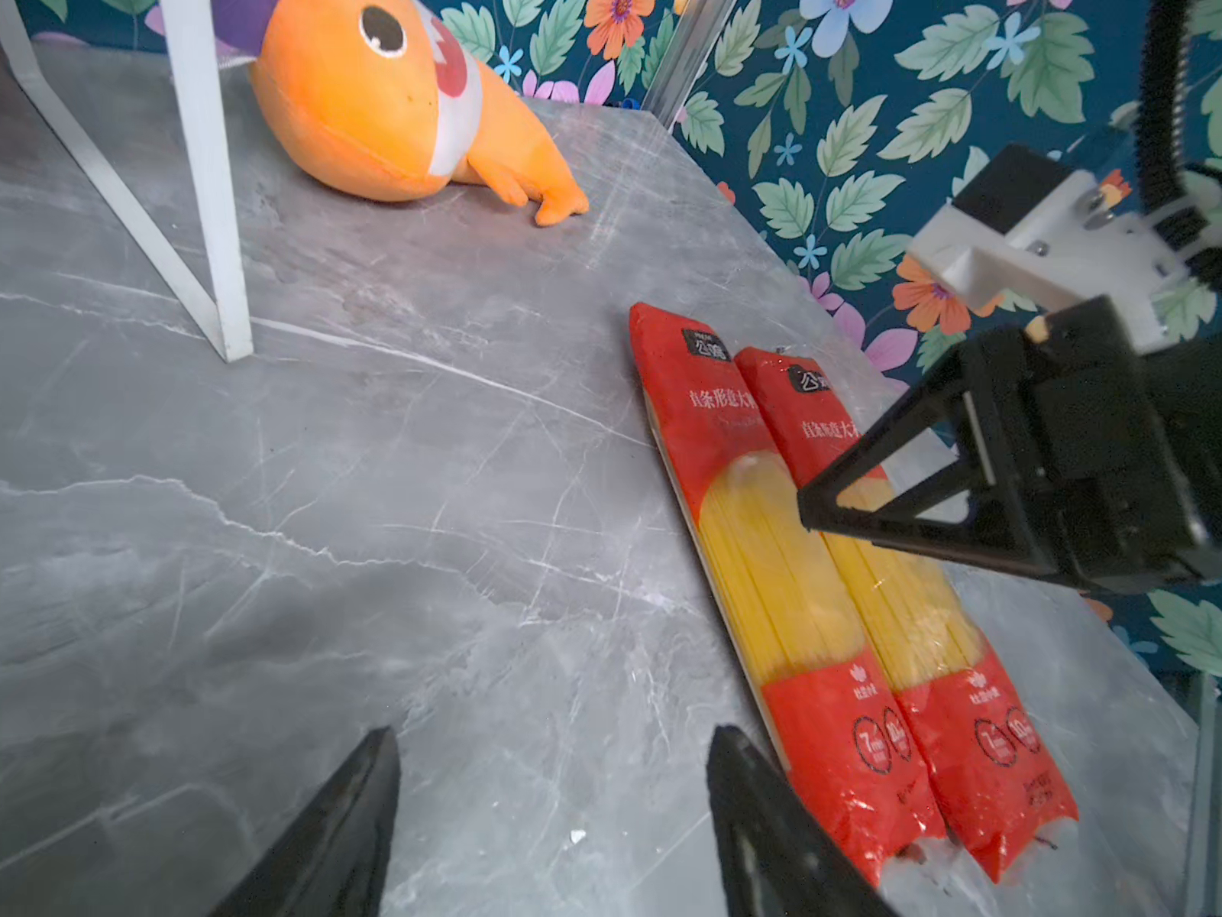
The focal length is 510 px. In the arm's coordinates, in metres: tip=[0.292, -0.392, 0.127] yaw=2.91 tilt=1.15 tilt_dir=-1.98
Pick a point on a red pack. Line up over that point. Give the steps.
Red pack: pixel (998, 785)
Spot straight below the gripper: (433, 821)
Offset right in the picture ≈ 0.263 m
Offset up in the picture ≈ 0.016 m
Picture right, in the arm's axes = (cos(yaw), sin(yaw)) = (cos(2.91), sin(2.91)) = (-0.973, 0.230)
Picture up, in the arm's axes = (-sin(yaw), cos(yaw)) = (-0.230, -0.973)
Move = offset right × picture right + offset up × picture up = 0.263 × (-0.973, 0.230) + 0.016 × (-0.230, -0.973) = (-0.260, 0.045) m
Target = tip + move = (0.292, -0.392) + (-0.260, 0.045) = (0.032, -0.347) m
Distance to move = √((-0.260)² + 0.045²) = 0.264 m
Already lined up (within 0.02 m)? 0.264 ≥ 0.02, so no
